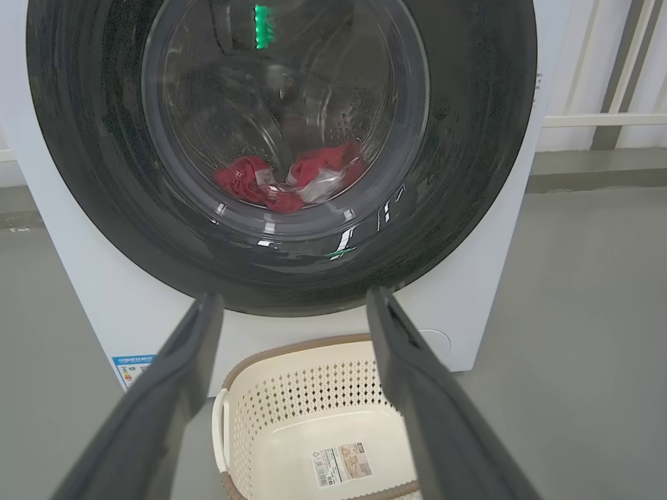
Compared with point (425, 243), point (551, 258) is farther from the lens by 507 millimetres.
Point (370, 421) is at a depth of 566 millimetres.
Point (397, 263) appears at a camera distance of 426 millimetres.
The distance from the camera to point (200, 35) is 346 millimetres.
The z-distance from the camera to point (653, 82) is 1213 millimetres.
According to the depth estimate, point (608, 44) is 1190 millimetres from the camera.
